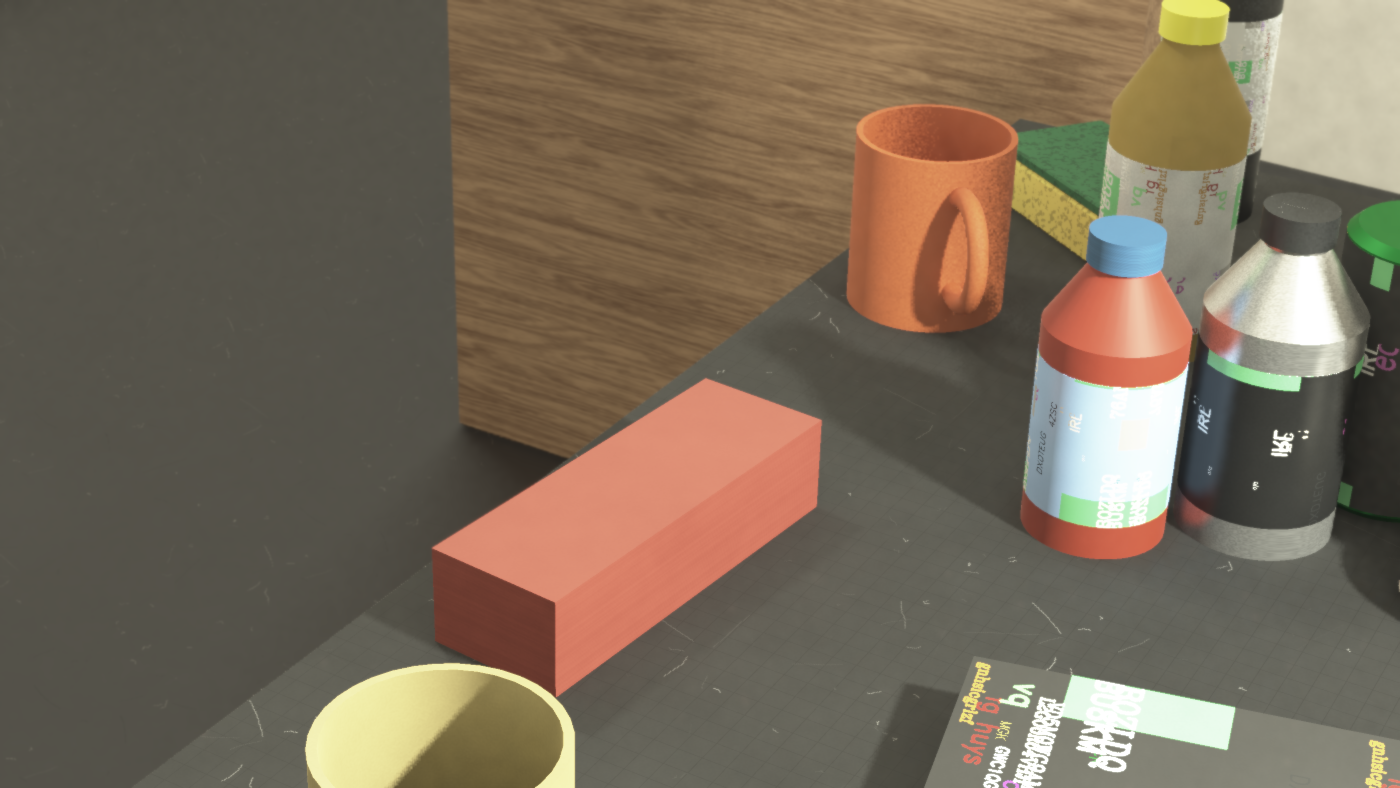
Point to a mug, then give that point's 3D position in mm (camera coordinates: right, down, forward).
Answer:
(930, 217), at (109, -83, 1071)

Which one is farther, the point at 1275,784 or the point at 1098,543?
the point at 1098,543

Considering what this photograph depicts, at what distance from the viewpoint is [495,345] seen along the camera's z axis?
2.54m

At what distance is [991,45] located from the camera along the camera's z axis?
2.08 metres

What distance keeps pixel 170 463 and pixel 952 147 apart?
62.35 inches

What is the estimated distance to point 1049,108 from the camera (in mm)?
2072

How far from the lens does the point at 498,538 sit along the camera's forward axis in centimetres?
84.5

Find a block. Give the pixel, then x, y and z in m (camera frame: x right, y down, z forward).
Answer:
[624, 534], at (-0.028, 0.053, 0.850)

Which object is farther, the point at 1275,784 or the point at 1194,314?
the point at 1194,314

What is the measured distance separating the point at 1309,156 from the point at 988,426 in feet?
8.19

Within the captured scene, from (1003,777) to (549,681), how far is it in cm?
17.4

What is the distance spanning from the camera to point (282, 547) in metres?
2.38

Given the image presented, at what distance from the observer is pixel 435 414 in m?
2.64

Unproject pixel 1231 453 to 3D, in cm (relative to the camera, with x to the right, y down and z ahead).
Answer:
(21.3, 2.4, 90.7)

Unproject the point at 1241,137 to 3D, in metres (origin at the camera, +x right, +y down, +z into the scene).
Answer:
(0.246, -0.117, 1.032)

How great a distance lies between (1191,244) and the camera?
41.18 inches

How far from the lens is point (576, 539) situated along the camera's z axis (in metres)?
0.85

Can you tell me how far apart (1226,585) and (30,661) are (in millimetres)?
1553

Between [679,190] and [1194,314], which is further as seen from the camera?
[679,190]
